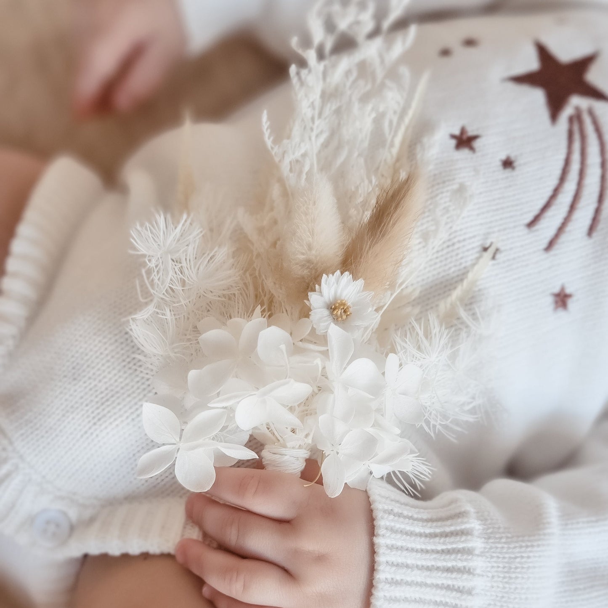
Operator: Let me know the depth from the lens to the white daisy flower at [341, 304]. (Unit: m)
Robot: 0.240
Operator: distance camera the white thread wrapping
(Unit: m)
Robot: 0.265
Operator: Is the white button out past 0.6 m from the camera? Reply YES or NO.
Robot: NO
